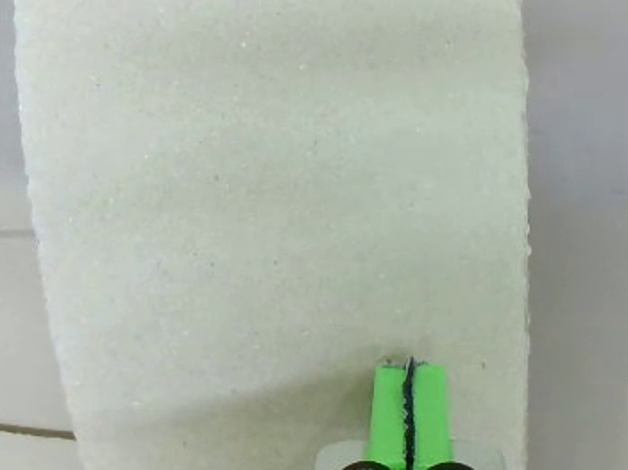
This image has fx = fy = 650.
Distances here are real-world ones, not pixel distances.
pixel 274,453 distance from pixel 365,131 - 78 millimetres
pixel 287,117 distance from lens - 132 millimetres
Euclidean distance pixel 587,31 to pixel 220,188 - 154 millimetres
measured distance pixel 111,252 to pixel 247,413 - 48 millimetres
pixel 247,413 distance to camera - 147 millimetres
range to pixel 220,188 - 136 millimetres
